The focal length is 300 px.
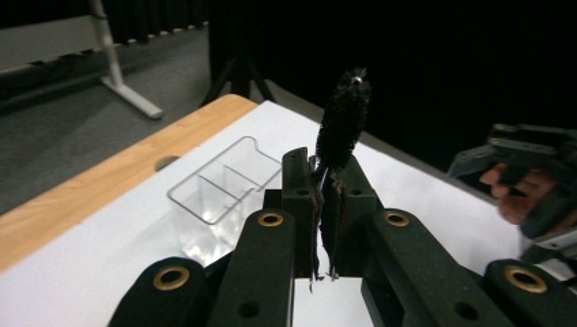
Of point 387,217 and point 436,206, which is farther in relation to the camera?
point 436,206

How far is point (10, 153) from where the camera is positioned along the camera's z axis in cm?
126.2

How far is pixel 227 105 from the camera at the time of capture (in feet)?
2.07

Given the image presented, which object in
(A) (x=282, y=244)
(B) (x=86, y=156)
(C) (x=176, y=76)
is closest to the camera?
(A) (x=282, y=244)

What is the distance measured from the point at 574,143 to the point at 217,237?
323mm

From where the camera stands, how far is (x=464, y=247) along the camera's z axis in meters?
0.42

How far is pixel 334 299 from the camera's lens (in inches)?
13.27

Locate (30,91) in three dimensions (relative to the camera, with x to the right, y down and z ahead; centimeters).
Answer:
(-139.2, -38.8, 158.1)

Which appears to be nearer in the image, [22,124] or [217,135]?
[217,135]

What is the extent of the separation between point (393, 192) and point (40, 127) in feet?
5.44

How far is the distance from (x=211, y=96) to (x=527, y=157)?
139.7 cm

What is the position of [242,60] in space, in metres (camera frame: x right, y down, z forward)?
(-0.227, -0.513, 1.469)

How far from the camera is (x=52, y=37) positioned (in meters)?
1.32

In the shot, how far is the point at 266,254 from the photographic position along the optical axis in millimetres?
61

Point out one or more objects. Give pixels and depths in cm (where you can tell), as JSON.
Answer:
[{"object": "bristled brush", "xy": [342, 123], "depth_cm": 7.9}, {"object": "clear organizer", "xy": [221, 190]}]

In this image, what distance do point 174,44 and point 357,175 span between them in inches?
100.35

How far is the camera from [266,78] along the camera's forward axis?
157.0cm

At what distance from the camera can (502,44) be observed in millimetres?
843
